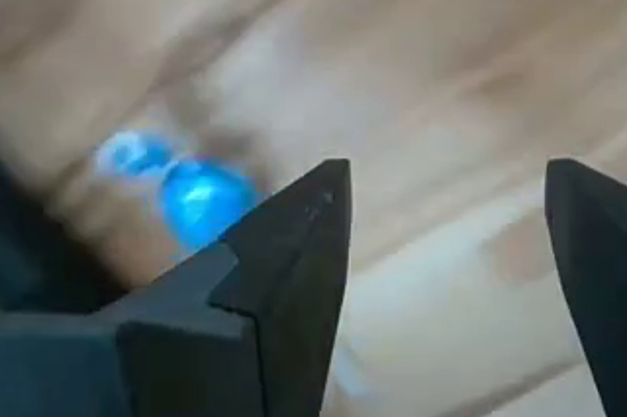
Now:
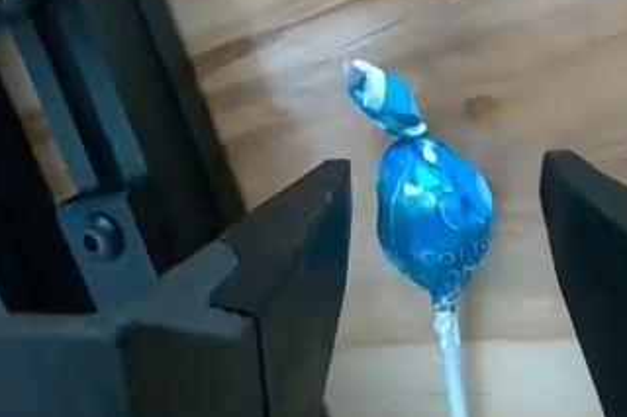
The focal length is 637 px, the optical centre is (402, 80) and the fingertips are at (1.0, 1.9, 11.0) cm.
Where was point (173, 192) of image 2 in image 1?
[62, 288]
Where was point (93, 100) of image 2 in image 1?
out of view
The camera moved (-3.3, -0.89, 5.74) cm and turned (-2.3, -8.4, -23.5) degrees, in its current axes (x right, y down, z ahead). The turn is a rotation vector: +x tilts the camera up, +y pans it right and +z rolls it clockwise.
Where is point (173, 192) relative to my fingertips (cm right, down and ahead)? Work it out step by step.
Same point in image 1: (62, 288)
Lens distortion: small
With the camera's turn undone = (62, 288) rotated by (2.3, 8.4, 23.5) degrees = (130, 125)
Parallax in y = 125 - 192 = -67 px
Pixels from centre = 125 - 80 = 45 px
Depth = (focal length × move down - pixels from centre × move ahead) / parallax = (637 × (-0.89) - 45 × 5.74) / (-67) = (-566.93 - 258.3) / (-67) = -825.23 / (-67) = 12.3 cm
Right of the camera = (x - centre x) × depth / focal length = (173 - 402) × 12.3 / 637 = -4.4 cm
Down from the camera = (y - centre y) × depth / focal length = (192 - 80) × 12.3 / 637 = 2.2 cm
From the fingertips = (right, down, depth) - fingertips = (-4.4, 2.2, 12.3) - (1.0, 1.9, 11.0) = (-5.4, 0.3, 1.3) cm
Between the fingers? no
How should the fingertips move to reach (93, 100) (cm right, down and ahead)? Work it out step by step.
Same point in image 1: out of view, so can't triangulate
Depth ≈ 11.5 cm
Right of the camera = (x - centre x) × depth / focal length = (93 - 402) × 11.5 / 637 = -5.6 cm
Down from the camera = (y - centre y) × depth / focal length = (100 - 80) × 11.5 / 637 = 0.4 cm
From the fingertips = (right, down, depth) - fingertips = (-5.6, 0.4, 11.5) - (1.0, 1.9, 11.0) = (-6.6, -1.5, 0.5) cm
Between the fingers? no
